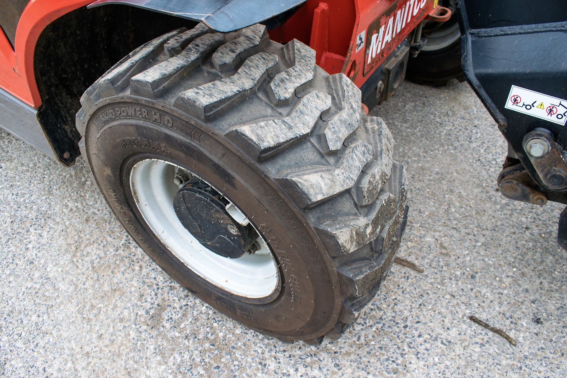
### If I'm looking through this camera, how far away is the white wheel rim at (187, 246)?
1: 202.7 inches 2: 113.1 inches 3: 63.1 inches
3

### Could you estimate how far the wheel hub cap is from the camera?
1: 16.6 inches 2: 54.2 inches 3: 30.0 inches
2

### Estimate, in the real 3D scene, the distance from the telehandler tire at (249, 178) to the dusty tread block at (228, 85).
1: 7.2 inches 2: 11.0 inches
1

### For this image, determine the depth of the tire sidewall at (241, 187).
1: 45.9 inches 2: 11.4 inches 3: 22.9 inches
1

### Where along the depth axis is the dusty tread block at (228, 85), counting from the camera?
1: 44.5 inches 2: 112.9 inches 3: 70.9 inches
1

